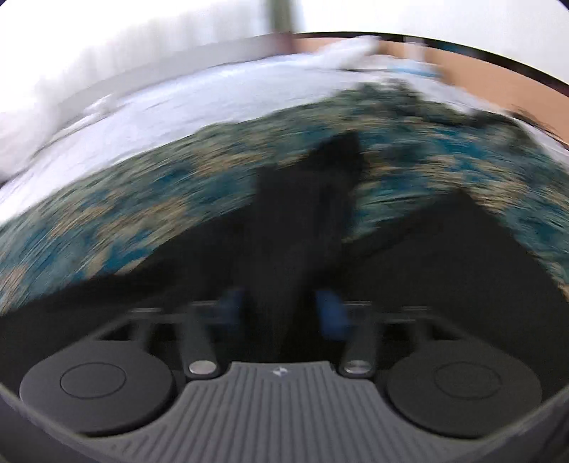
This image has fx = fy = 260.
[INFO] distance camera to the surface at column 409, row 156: 26 centimetres
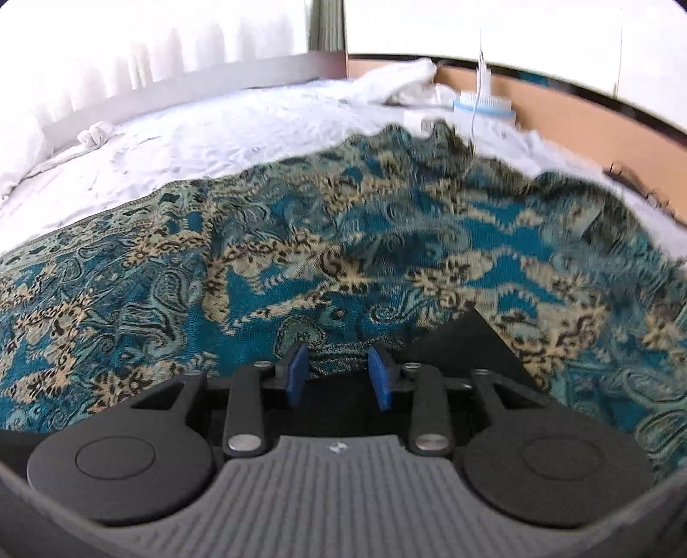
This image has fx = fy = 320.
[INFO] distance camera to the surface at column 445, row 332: 16 centimetres
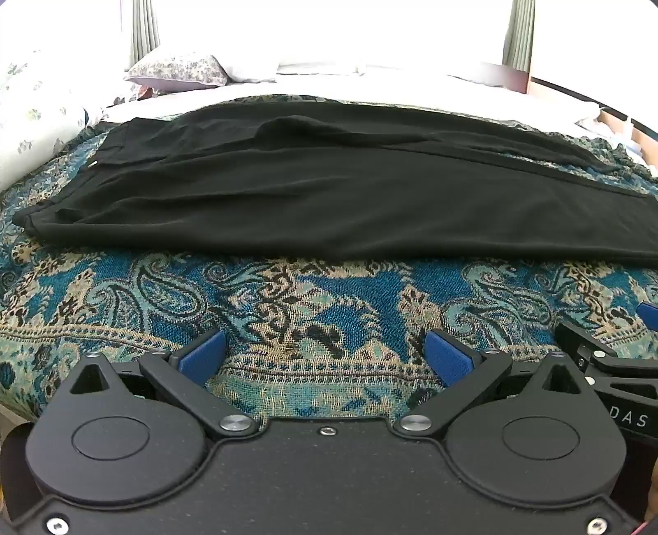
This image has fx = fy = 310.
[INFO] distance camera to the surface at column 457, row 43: 132 centimetres
